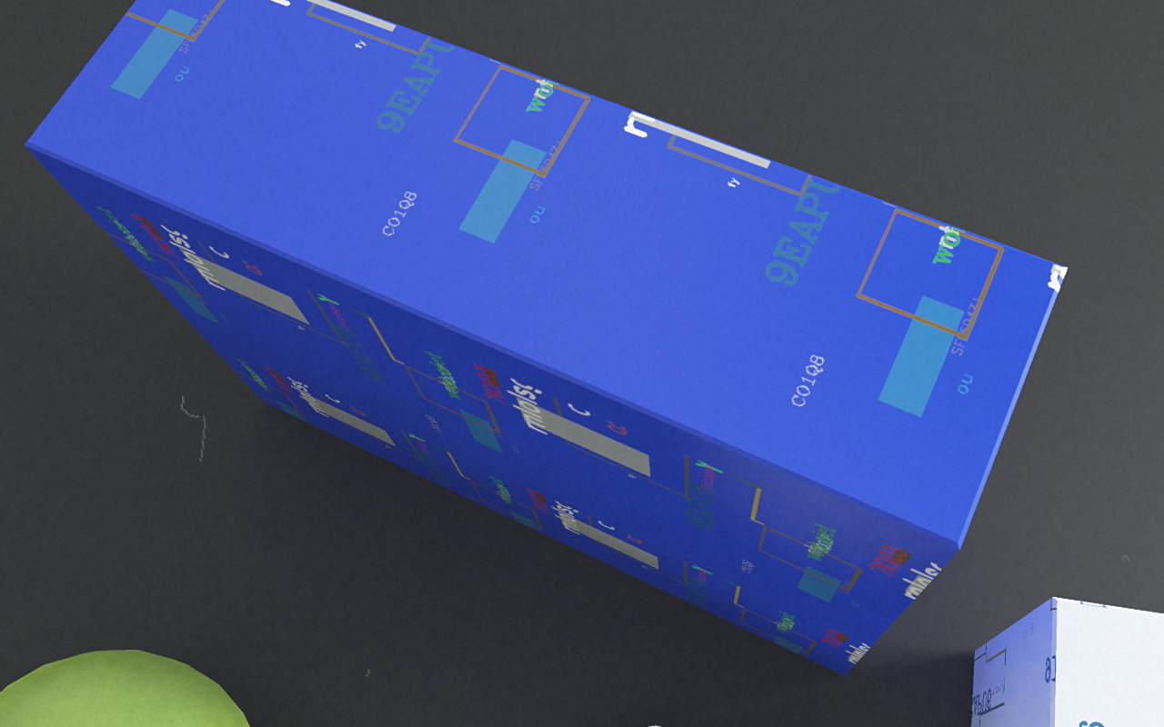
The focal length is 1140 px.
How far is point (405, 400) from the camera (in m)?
0.285
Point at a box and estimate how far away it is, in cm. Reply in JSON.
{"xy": [564, 304], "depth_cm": 21.7}
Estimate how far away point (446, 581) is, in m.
0.353
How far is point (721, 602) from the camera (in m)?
0.321
